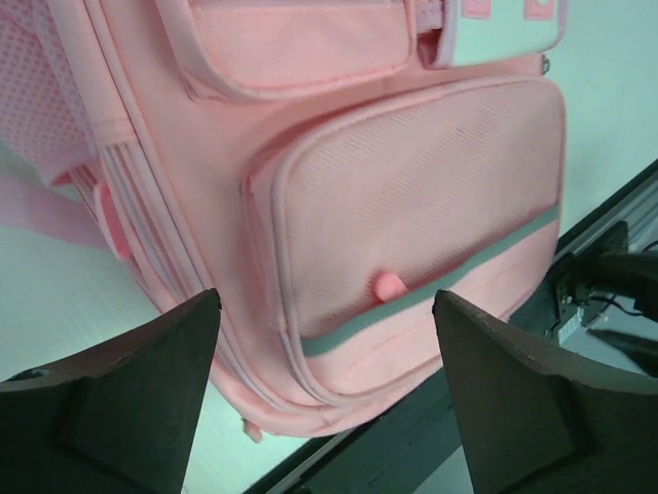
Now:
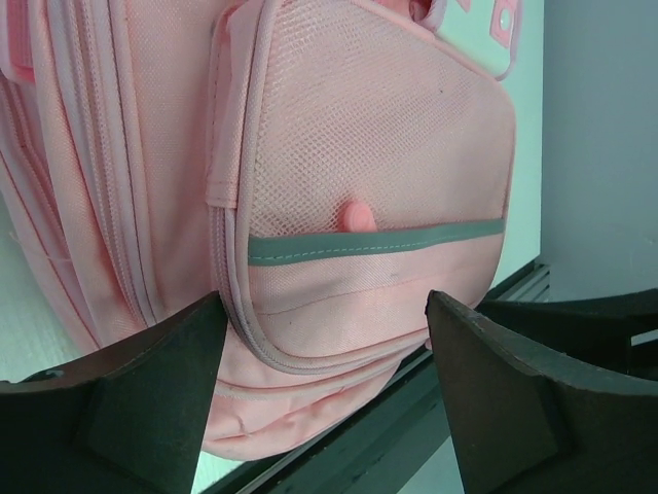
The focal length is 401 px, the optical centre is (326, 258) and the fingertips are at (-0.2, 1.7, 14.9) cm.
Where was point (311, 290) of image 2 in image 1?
[358, 351]
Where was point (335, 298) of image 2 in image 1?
[380, 347]
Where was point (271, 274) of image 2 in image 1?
[324, 356]
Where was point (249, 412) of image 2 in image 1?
[330, 413]
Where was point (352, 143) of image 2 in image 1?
[373, 231]
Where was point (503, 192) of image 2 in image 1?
[555, 178]
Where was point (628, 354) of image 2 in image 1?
out of view
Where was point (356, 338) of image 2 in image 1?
[404, 364]
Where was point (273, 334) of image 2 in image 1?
[336, 389]
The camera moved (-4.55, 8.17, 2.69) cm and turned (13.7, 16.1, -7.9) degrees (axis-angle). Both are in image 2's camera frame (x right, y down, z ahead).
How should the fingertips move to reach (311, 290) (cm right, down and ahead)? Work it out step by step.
Match in image 1: (358, 351)
Lens distortion: small
With the camera's turn undone = (358, 351) rotated by (-13.7, -16.1, 7.9) degrees = (220, 460)
Parallax in y = 460 - 290 = 170 px
Pixels from centre = 460 - 258 = 202 px
Depth = (focal length * move down - pixels from centre * move ahead) / parallax = (401 * 8.17 - 202 * 2.69) / 170 = (3276.17 - 543.38) / 170 = 2732.79 / 170 = 16.1 cm
Right of the camera = (x - centre x) * depth / focal length = (311 - 326) * 16.1 / 401 = -0.6 cm
Down from the camera = (y - centre y) * depth / focal length = (290 - 258) * 16.1 / 401 = 1.3 cm
Offset = (right, down, depth) - fingertips = (-0.6, 1.3, 16.1) - (-0.2, 1.7, 14.9) = (-0.4, -0.4, 1.2) cm
Would the fingertips close on that exact spot? maybe
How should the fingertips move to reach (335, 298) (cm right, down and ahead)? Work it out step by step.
Match in image 1: (380, 347)
Lens distortion: small
With the camera's turn undone = (380, 347) rotated by (-13.7, -16.1, 7.9) degrees = (245, 456)
Parallax in y = 456 - 298 = 158 px
Pixels from centre = 456 - 258 = 198 px
Depth = (focal length * move down - pixels from centre * move ahead) / parallax = (401 * 8.17 - 198 * 2.69) / 158 = (3276.17 - 532.62) / 158 = 2743.55 / 158 = 17.4 cm
Right of the camera = (x - centre x) * depth / focal length = (335 - 326) * 17.4 / 401 = 0.4 cm
Down from the camera = (y - centre y) * depth / focal length = (298 - 258) * 17.4 / 401 = 1.7 cm
Offset = (right, down, depth) - fingertips = (0.4, 1.7, 17.4) - (-0.2, 1.7, 14.9) = (0.6, 0.0, 2.5) cm
Would the fingertips close on that exact spot? no
